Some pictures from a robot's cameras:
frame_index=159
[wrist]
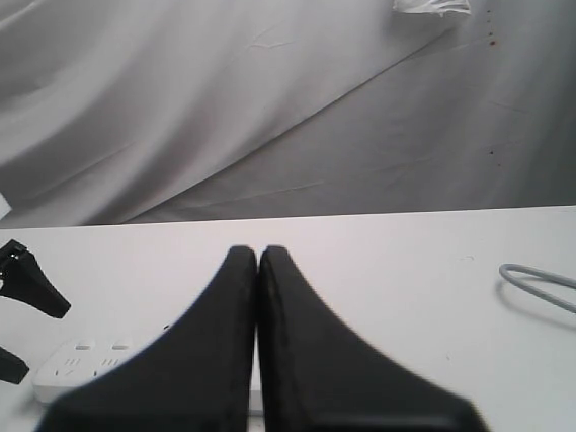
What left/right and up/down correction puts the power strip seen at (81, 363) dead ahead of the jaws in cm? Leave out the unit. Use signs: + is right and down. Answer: -15.9, 26.6
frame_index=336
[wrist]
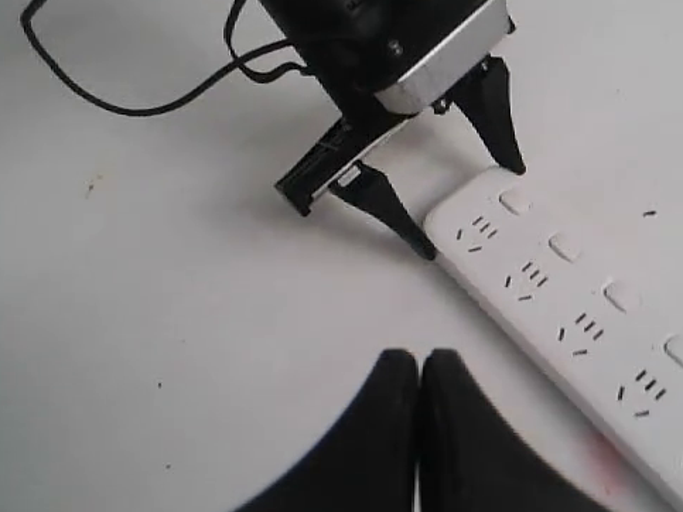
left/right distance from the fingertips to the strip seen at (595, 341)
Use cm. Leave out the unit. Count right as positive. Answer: 10.0
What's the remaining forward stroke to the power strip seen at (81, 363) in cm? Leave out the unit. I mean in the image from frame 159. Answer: 28.2
